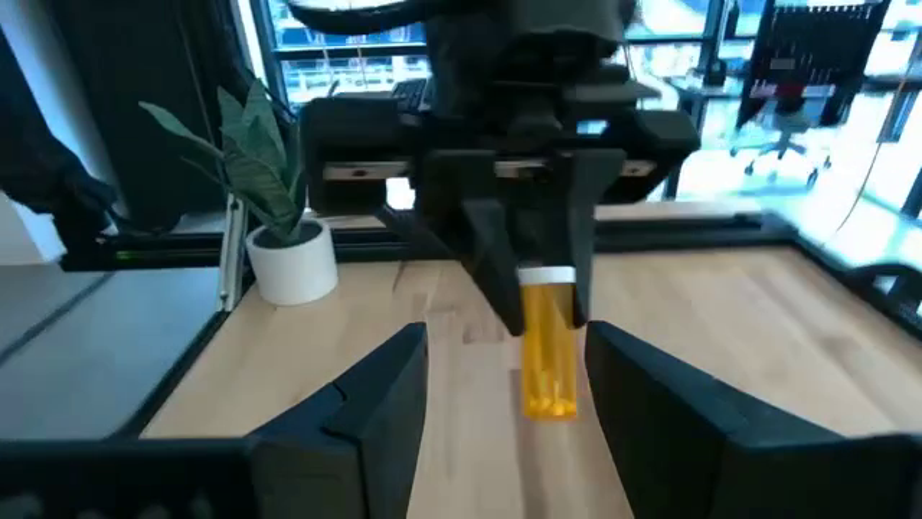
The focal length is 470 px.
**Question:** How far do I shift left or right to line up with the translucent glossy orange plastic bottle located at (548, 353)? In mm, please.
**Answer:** Right by 20mm.

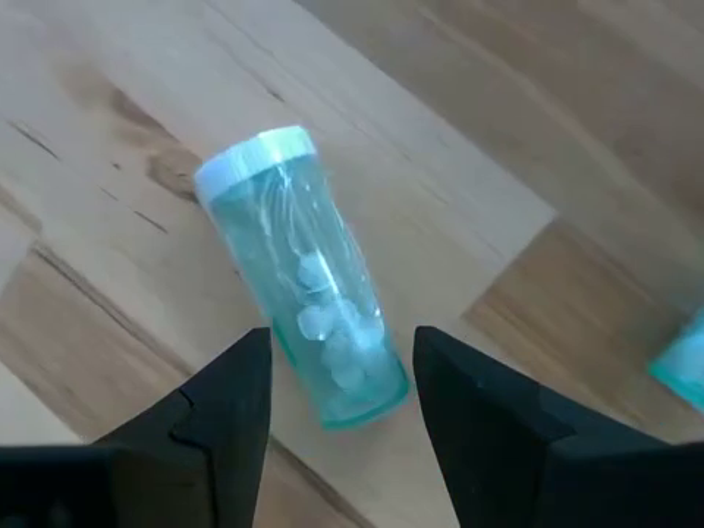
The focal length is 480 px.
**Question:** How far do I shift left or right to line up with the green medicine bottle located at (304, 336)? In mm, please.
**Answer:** Left by 11mm.

